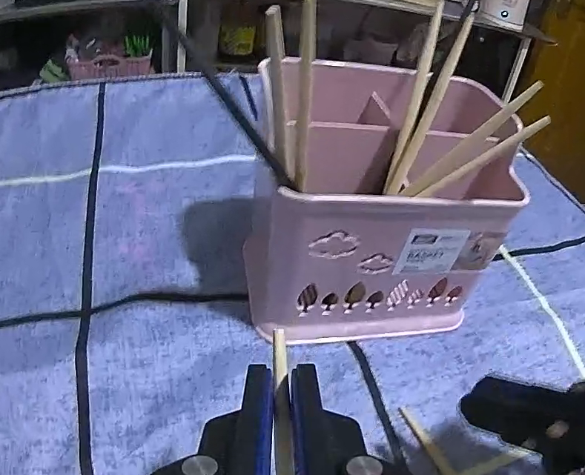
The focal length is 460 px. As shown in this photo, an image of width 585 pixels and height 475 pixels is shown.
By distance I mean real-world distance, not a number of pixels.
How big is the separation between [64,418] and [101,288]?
0.094 metres

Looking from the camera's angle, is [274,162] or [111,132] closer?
[274,162]

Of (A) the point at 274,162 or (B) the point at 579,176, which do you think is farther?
(B) the point at 579,176

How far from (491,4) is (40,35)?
1.275 meters

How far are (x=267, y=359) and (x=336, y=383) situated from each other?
0.043 m

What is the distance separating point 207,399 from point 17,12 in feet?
3.518

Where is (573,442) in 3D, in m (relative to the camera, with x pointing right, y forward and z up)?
(0.102, 0.129, -0.072)

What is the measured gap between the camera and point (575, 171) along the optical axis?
1705 mm

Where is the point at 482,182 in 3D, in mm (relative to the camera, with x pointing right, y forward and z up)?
(119, 268, 35)

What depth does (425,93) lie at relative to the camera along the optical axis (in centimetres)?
22.4

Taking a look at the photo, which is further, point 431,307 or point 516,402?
point 431,307

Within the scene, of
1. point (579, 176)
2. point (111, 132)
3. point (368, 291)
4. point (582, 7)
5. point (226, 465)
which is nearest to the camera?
point (226, 465)

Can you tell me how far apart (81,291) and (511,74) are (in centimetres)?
141.3

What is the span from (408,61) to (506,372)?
1.424 metres

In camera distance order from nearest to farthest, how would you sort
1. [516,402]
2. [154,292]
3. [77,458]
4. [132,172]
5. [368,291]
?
[516,402], [77,458], [368,291], [154,292], [132,172]

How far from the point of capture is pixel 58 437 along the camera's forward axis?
0.654 feet

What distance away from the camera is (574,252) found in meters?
0.379

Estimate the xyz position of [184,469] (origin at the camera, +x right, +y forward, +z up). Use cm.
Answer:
(-2.0, 7.6, -4.4)

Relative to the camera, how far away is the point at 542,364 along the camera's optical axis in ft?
0.918

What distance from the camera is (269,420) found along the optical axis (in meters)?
0.096

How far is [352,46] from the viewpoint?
1.459 metres

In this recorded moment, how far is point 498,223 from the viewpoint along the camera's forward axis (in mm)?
236

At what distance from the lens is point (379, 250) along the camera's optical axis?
23.5cm
